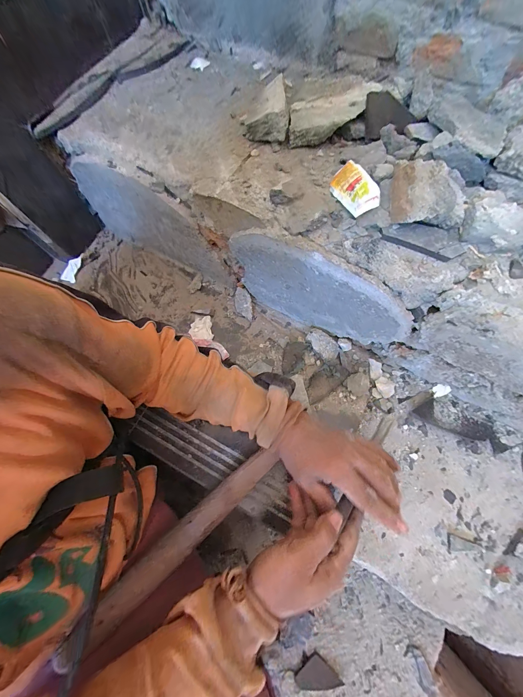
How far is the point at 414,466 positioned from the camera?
0.370m

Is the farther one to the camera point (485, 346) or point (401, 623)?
point (401, 623)

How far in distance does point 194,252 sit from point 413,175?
31.0 centimetres

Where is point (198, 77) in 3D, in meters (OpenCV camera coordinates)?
(-0.095, -0.411, 0.391)

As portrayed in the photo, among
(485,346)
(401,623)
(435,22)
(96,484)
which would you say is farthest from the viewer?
(401,623)

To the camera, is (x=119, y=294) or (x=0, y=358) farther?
(x=119, y=294)

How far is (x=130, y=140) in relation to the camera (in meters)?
0.349

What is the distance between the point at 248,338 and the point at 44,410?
0.292 meters

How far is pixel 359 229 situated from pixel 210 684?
1.427 feet

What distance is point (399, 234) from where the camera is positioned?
0.277 meters

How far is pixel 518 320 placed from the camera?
254mm

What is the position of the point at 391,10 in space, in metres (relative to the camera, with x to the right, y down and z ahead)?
(0.154, -0.402, 0.308)

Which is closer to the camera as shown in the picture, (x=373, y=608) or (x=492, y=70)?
(x=492, y=70)

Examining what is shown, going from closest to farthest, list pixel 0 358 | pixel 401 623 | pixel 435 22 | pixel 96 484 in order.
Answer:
pixel 0 358, pixel 96 484, pixel 435 22, pixel 401 623

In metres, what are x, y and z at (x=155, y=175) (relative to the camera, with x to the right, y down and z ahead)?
(-0.141, -0.229, 0.342)

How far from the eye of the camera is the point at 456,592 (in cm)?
31.9

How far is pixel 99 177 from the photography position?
14.43 inches

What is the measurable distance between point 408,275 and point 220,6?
18.24 inches

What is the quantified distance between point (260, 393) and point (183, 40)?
55.1 centimetres

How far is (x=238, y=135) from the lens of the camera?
1.110 feet

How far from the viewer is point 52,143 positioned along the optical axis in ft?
1.236

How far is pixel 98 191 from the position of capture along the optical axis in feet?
1.342

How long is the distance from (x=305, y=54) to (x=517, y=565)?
2.423ft
